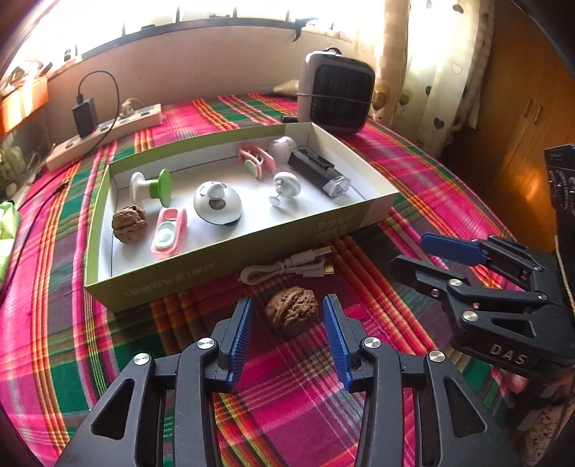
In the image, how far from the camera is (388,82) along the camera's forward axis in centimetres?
36.4

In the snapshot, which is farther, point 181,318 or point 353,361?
point 181,318

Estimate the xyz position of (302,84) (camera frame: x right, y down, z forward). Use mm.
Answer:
(22, -229, 258)

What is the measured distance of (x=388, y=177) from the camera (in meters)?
0.25

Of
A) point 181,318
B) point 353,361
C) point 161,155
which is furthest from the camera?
point 161,155

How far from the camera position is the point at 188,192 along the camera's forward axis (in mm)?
187

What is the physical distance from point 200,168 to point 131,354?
185 mm

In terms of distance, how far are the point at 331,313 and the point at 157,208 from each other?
16.6 centimetres

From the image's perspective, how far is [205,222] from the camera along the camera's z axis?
167 millimetres

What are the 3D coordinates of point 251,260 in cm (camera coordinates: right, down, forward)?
(-2.3, 1.0, 13.9)

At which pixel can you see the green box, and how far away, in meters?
[230, 252], 0.123 meters

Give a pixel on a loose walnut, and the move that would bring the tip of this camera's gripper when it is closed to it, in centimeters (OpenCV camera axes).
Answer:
[291,311], offset (0.2, 0.0, -2.1)

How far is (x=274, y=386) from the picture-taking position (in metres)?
0.10

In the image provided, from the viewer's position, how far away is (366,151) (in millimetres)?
298

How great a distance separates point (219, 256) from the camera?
12.1 centimetres

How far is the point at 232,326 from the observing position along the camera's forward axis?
89 millimetres

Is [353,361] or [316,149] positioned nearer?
[353,361]

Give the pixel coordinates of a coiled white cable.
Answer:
(288, 268)

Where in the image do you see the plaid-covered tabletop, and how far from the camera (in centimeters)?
[413,172], 28.1 centimeters

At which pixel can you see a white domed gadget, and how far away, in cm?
(217, 204), 15.5 cm

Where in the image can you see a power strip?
[104, 135]

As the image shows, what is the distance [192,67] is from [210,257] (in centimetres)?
53.1

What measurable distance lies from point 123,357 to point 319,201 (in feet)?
0.65
